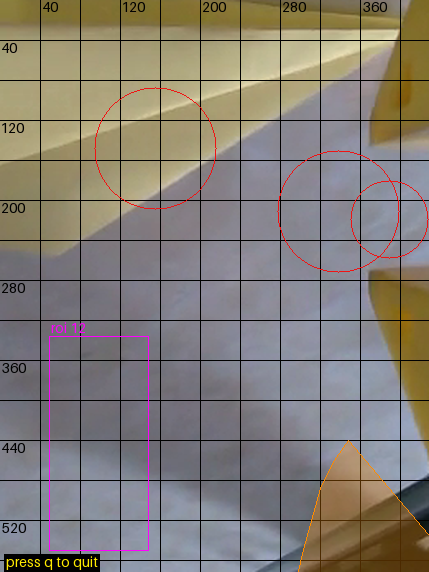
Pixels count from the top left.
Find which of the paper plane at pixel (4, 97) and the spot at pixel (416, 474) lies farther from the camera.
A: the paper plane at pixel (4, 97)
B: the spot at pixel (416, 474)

B

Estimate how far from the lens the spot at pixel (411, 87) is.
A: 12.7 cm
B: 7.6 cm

B

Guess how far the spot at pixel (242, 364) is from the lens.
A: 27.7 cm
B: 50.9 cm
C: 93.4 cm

A

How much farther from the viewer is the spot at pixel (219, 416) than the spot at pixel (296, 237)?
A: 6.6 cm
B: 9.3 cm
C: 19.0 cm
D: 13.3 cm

B

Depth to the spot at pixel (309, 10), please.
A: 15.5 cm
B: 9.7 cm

A

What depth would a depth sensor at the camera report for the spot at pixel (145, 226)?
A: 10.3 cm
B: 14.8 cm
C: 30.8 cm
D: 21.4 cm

D

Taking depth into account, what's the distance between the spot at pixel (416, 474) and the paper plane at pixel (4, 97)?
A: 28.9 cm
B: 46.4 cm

A

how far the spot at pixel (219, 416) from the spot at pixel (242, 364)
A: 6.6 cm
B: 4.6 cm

B

